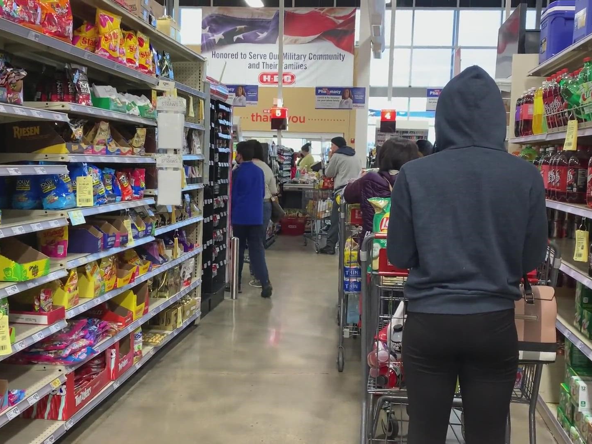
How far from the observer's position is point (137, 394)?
3.82 meters

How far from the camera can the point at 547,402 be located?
3.61 metres

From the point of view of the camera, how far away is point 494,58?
53.3ft

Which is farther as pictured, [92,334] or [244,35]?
[244,35]

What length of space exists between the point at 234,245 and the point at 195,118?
176 cm

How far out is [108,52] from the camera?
11.2 ft

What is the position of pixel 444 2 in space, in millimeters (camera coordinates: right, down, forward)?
(4362, -6457, 16575)

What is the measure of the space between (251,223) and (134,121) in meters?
2.80

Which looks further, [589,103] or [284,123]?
[284,123]

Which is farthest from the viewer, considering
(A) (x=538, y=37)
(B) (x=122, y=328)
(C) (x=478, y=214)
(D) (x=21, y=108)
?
(A) (x=538, y=37)

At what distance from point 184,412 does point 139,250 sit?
4.34 ft

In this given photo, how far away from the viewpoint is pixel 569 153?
3498mm

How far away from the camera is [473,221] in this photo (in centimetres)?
184

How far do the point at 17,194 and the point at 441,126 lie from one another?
2.26 meters

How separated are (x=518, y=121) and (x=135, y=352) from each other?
336cm

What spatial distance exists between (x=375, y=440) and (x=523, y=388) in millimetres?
749

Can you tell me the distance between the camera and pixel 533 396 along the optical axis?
246 cm

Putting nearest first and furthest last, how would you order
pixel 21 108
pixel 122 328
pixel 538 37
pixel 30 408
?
pixel 21 108, pixel 30 408, pixel 122 328, pixel 538 37

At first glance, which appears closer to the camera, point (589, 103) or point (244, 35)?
point (589, 103)

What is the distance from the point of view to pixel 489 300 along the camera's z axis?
6.13ft

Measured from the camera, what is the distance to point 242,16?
45.2 ft

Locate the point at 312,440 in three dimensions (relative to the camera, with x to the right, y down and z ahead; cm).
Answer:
(10, 127, 327)

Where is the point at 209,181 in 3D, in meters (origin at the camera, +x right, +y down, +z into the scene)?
(-0.88, -0.41, 5.73)
